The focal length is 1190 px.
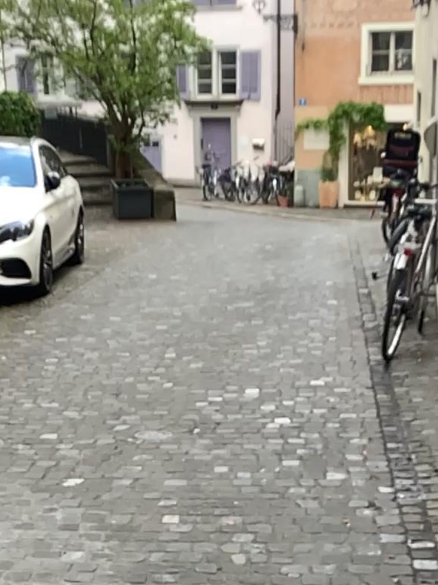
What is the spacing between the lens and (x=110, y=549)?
419cm

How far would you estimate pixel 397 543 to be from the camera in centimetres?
419

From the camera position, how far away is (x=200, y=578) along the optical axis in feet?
12.9

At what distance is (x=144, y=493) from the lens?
4.78 metres
